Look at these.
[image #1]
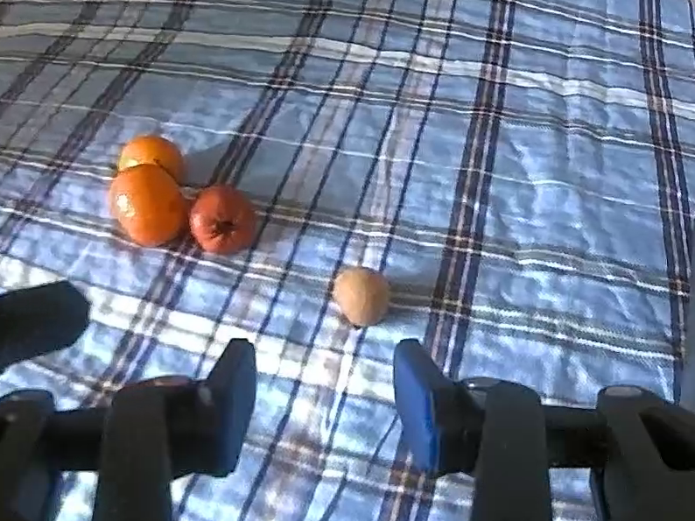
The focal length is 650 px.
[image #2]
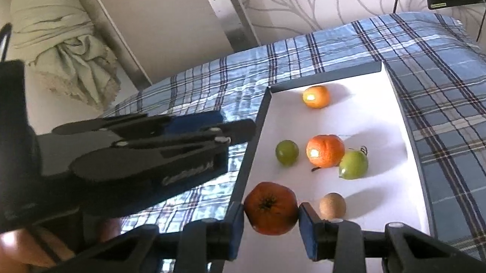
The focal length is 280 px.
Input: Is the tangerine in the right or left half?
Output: Right
